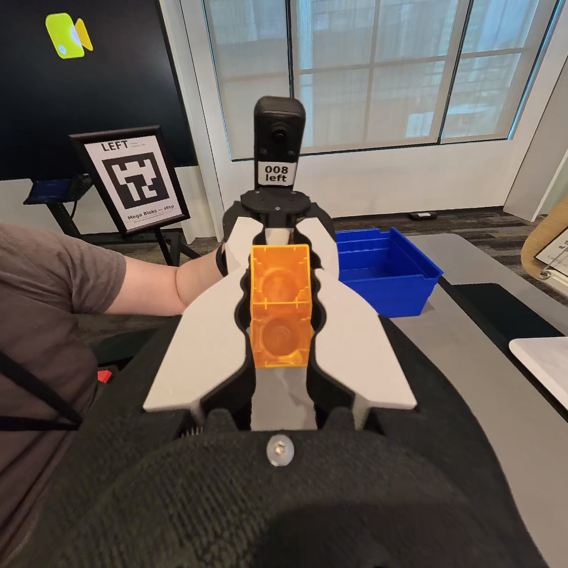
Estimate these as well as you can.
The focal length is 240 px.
Operator: Could you tell me how far apart the spot at (121, 283) and the spot at (78, 208) really are?
A. 316cm
B. 216cm
Robot: A
Operator: Tell me whether the spot at (121, 283) is closer to the camera than the spot at (26, 377).
A. No
B. Yes
Robot: A
Operator: What's the depth of the spot at (78, 208) in this frame?
A. 580cm
B. 267cm
Robot: B
Operator: closest to cam between the spot at (71, 278) and the spot at (419, 481)?
A. the spot at (419, 481)
B. the spot at (71, 278)
Robot: A
Operator: How far does the spot at (8, 195) sit from the spot at (71, 278)?
A. 293cm
B. 1778cm
C. 534cm
D. 974cm
Robot: A
Operator: At what distance from the camera does the spot at (8, 195) appear?
A. 47cm
B. 100cm
C. 215cm
Robot: C
